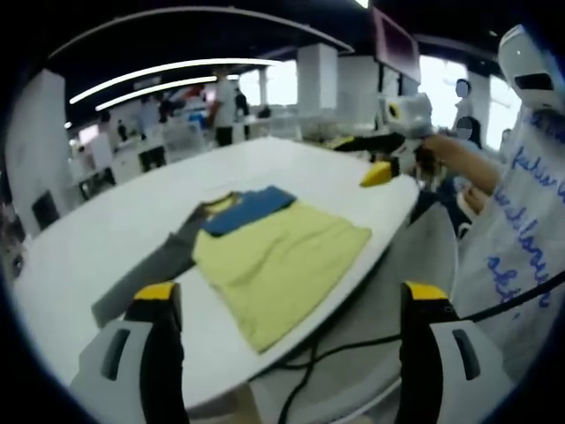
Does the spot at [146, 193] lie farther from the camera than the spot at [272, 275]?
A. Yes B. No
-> A
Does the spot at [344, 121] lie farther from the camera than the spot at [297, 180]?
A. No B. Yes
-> B
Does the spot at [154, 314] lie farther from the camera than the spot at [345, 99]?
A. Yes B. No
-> B
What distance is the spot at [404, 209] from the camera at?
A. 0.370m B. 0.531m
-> B
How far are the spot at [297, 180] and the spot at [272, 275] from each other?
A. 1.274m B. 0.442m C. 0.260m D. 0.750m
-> B
